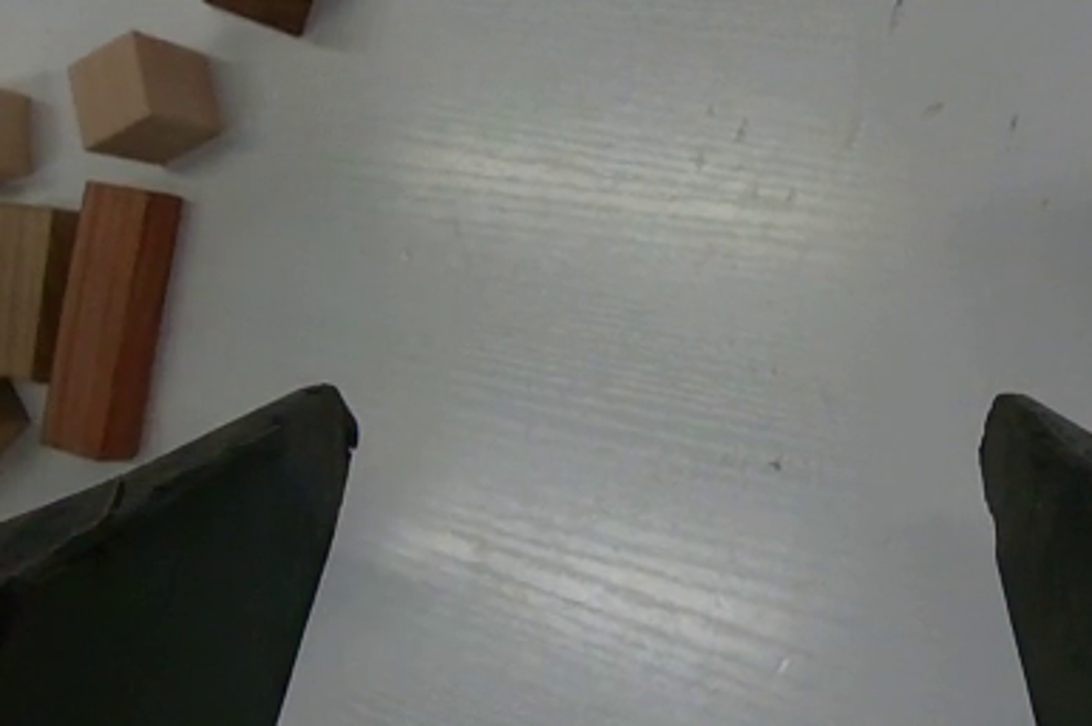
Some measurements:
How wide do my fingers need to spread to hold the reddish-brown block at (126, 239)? Approx. 3.1 centimeters
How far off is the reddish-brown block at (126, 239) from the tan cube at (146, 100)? Approx. 4.9 centimeters
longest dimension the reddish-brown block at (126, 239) Approx. 8.6 centimeters
